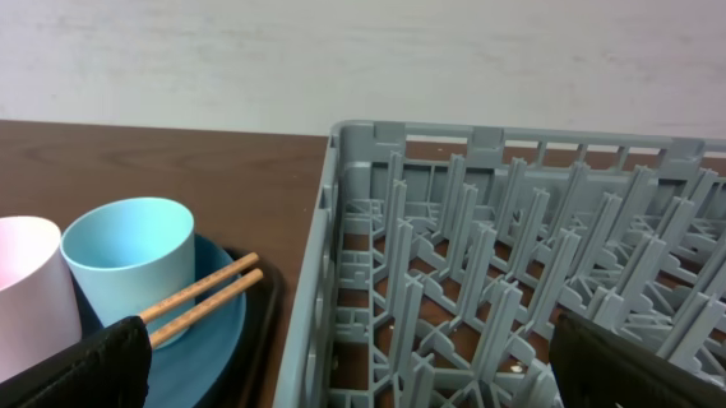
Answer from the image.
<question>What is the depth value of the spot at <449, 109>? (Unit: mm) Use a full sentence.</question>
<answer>The z-distance from the camera to the spot at <449, 109> is 587 mm.</answer>
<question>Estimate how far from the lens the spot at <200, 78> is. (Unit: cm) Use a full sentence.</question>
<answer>The distance from the camera to the spot at <200, 78> is 57.0 cm.</answer>
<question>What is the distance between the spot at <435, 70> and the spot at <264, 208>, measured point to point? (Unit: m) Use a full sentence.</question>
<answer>A straight line from the spot at <435, 70> to the spot at <264, 208> would be 0.299 m long.</answer>
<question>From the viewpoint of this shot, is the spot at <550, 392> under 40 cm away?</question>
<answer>yep</answer>
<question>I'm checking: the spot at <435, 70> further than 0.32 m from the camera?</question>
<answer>yep</answer>
